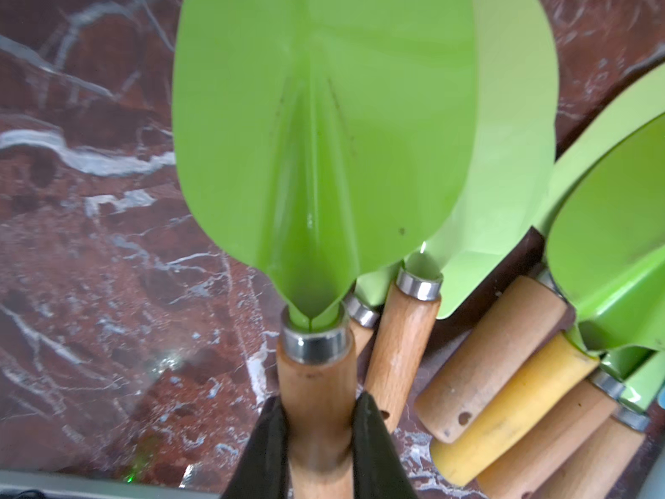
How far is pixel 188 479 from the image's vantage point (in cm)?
21.1

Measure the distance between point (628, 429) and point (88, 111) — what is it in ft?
0.973

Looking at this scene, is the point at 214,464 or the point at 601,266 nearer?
the point at 601,266

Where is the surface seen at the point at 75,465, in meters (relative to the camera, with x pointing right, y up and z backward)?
(-0.199, -0.156, -0.212)

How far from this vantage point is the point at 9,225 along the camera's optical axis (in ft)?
0.468

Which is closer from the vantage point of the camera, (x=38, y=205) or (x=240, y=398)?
(x=38, y=205)

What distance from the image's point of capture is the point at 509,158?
113 mm

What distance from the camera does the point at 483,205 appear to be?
11.7 centimetres

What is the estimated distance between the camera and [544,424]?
0.489ft

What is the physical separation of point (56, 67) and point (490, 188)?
18.8 cm

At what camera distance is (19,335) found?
0.168 m

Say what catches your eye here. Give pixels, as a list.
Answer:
- green-bladed shovel [312, 151]

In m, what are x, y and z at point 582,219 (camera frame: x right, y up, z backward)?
(0.101, 0.011, -0.119)

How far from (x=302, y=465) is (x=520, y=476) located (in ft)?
0.428

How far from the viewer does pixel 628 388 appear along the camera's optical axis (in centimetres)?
15.1

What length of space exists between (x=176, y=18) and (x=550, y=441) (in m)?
0.248

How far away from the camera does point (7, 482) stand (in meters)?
0.222

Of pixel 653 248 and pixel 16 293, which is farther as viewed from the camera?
pixel 16 293
